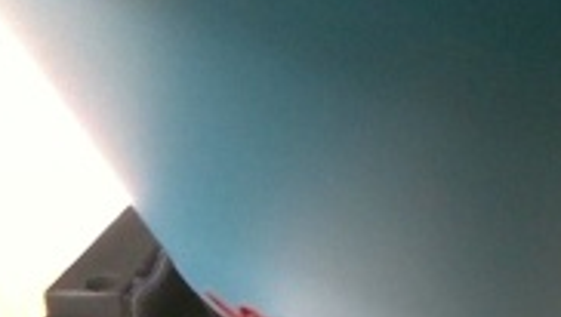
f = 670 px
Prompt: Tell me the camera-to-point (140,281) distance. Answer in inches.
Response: I'd say 2.9 inches.

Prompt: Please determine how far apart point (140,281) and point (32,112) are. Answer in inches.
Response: About 7.8 inches.

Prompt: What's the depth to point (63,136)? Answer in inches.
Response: Maybe 9.7 inches.

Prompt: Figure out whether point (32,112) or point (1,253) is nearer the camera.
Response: It looks like point (1,253) is nearer.

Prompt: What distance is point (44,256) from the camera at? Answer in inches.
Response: It's 8.4 inches away.

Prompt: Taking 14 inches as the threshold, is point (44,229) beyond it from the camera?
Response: No

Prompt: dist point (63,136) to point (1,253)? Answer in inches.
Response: About 1.8 inches apart.

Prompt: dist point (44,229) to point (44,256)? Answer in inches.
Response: About 0.4 inches, straight-line.

